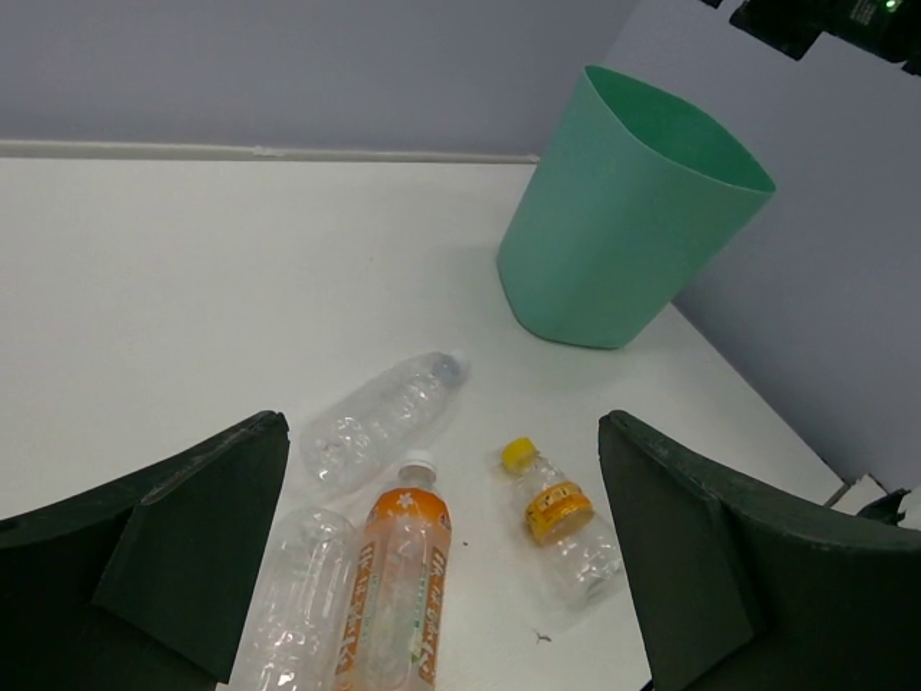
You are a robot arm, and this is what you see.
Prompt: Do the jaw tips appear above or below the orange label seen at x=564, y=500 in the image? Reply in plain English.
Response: In the image, the jaw tips are above the orange label seen at x=564, y=500.

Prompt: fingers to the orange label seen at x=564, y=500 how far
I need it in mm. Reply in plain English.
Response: The Euclidean distance from the gripper fingertips to the orange label seen at x=564, y=500 is 355 mm.

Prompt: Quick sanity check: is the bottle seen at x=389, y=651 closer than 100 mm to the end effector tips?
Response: no

